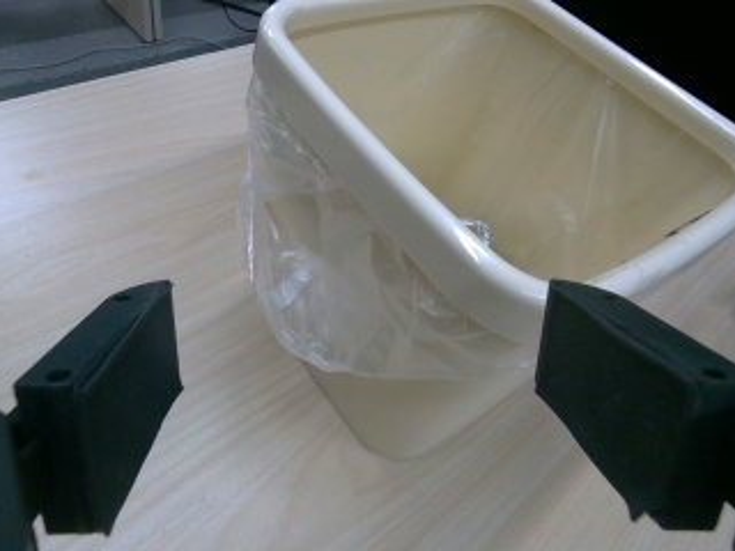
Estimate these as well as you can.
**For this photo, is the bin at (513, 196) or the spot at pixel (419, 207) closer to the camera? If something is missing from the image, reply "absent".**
The spot at pixel (419, 207)

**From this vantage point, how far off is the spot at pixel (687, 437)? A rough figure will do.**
68 millimetres

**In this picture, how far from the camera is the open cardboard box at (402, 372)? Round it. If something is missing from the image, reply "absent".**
absent

